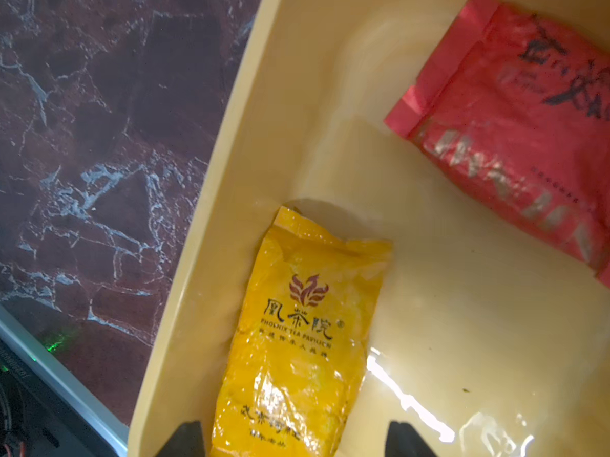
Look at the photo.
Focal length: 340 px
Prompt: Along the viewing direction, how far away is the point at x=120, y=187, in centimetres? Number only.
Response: 19.9

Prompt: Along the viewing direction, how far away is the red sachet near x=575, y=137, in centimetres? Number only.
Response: 11.1

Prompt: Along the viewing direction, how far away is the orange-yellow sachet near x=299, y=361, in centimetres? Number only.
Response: 13.7

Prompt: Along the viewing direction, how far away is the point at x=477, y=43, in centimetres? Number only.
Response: 12.9

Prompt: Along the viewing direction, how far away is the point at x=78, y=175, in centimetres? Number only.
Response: 20.6

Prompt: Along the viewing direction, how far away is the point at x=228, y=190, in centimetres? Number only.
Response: 11.5

